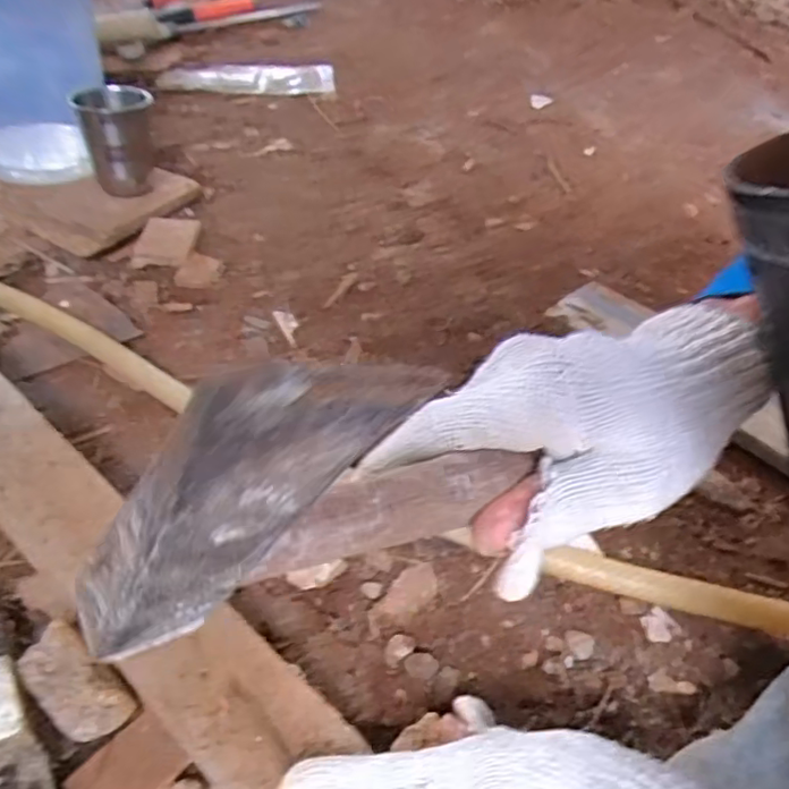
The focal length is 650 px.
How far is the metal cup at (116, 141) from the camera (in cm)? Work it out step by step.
Edges: (112, 84), (112, 196)
Actual size ≈ 11.6 cm
Size in the image = 196 − 84 = 112 px
Depth = focal length × actual size / size in the image = 650 × 11.6 / 112 = 67.3 cm
